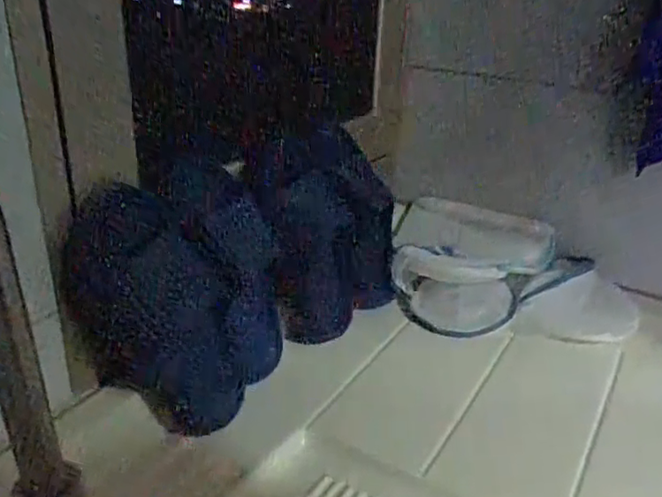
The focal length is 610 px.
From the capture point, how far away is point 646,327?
81.0 cm

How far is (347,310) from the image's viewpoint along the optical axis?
0.828 meters

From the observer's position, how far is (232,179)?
0.689 metres

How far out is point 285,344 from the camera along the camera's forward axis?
30.84 inches

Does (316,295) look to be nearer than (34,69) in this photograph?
No

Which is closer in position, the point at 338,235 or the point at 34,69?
the point at 34,69

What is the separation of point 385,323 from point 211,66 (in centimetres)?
44.1

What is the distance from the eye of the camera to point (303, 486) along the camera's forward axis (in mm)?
598

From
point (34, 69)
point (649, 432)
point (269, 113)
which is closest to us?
point (34, 69)

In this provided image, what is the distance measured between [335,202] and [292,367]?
0.222 metres

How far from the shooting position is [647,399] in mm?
744

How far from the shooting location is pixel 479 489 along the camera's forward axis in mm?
800

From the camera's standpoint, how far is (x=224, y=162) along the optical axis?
0.668 meters

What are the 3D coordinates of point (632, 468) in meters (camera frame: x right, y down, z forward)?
(0.371, 0.270, 0.752)

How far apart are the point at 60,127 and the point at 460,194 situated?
0.607 meters

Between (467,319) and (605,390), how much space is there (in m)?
0.186

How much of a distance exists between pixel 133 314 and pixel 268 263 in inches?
6.85

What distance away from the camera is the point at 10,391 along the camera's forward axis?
37.5 centimetres

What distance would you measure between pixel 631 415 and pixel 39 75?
28.81 inches

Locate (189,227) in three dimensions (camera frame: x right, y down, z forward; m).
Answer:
(-0.159, -0.023, 0.687)

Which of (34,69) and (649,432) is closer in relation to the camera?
(34,69)

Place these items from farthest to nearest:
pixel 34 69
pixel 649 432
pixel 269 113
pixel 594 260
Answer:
pixel 594 260 → pixel 649 432 → pixel 269 113 → pixel 34 69

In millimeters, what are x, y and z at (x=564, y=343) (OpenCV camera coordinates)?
(303, 123, 794)
